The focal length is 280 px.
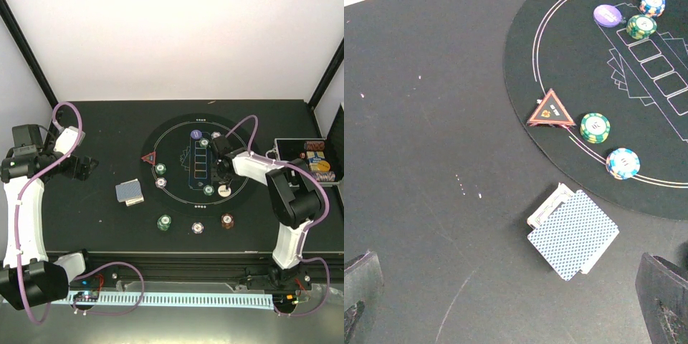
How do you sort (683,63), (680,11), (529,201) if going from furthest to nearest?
1. (680,11)
2. (683,63)
3. (529,201)

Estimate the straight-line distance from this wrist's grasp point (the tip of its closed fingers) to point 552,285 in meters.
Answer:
0.26

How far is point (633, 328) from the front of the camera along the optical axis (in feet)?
1.05

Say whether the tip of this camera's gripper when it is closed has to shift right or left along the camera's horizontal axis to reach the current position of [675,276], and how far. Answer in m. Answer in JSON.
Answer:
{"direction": "right", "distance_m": 0.047}

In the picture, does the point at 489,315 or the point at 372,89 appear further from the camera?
the point at 372,89

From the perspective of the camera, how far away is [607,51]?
0.45 m

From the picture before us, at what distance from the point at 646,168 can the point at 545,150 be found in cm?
14.1

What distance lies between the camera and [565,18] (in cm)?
47.1

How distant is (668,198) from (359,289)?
0.39 metres

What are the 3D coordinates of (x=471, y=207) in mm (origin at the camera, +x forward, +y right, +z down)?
(351, -56, 44)

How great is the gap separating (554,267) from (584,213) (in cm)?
6.9

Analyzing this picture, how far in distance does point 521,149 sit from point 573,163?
0.239 feet

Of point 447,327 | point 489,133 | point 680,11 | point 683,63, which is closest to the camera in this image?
point 447,327

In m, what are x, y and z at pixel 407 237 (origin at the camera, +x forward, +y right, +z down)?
(0.333, -0.130, 0.079)

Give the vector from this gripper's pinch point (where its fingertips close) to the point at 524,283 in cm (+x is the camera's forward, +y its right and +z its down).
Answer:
(23.0, 1.2, 9.6)

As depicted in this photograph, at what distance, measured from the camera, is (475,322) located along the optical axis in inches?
12.08

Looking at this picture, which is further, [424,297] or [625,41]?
[625,41]

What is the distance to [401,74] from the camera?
410mm

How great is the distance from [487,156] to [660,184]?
0.23m

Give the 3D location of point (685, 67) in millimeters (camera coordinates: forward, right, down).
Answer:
(454, 270, -166)

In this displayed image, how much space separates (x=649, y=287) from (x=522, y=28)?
45.5cm

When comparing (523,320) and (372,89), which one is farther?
(372,89)

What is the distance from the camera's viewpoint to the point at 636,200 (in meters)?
0.37

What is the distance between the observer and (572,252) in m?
0.31

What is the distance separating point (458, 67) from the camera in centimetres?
42.2

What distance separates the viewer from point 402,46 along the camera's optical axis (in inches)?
16.85

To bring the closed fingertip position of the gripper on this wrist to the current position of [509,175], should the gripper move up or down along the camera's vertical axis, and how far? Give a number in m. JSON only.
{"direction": "up", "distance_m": 0.030}
